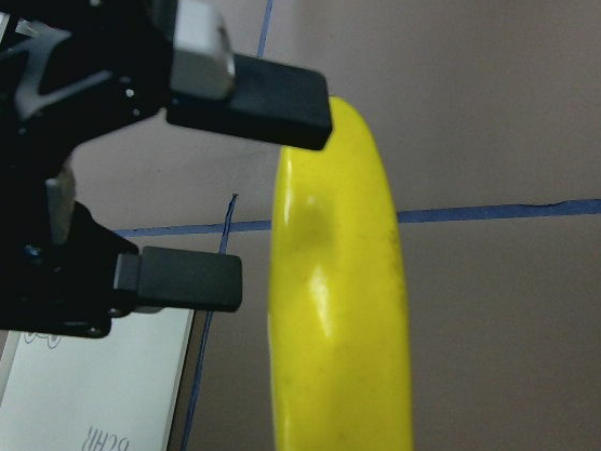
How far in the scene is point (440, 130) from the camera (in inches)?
15.83

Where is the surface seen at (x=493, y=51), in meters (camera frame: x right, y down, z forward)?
(0.152, -0.137, 0.394)

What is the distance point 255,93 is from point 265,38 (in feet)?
1.56

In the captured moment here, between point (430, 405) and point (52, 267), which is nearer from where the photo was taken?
point (52, 267)

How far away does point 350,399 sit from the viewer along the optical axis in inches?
5.26

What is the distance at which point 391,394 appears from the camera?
0.449 ft

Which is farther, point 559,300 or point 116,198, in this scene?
point 116,198

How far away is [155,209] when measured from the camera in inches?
23.84

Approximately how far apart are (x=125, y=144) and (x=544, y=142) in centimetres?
54.1

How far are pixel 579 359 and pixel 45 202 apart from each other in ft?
0.98

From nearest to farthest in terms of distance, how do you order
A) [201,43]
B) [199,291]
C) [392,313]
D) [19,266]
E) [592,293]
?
[201,43] → [392,313] → [19,266] → [199,291] → [592,293]

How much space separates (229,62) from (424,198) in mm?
291

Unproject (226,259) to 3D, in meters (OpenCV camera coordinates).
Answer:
(-0.035, 0.016, 0.234)

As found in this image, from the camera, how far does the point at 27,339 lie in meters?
0.69

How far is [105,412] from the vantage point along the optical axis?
21.41 inches

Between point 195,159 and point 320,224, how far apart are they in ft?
1.50

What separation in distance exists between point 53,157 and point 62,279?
7.2 cm

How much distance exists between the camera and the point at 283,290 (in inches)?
6.01

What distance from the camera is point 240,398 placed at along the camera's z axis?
1.448 feet

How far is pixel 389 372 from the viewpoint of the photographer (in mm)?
138

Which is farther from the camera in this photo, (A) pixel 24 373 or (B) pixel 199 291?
(A) pixel 24 373

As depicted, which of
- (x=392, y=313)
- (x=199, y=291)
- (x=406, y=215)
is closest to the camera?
(x=392, y=313)

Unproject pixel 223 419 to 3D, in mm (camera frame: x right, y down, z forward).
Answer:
(-69, 172, 446)
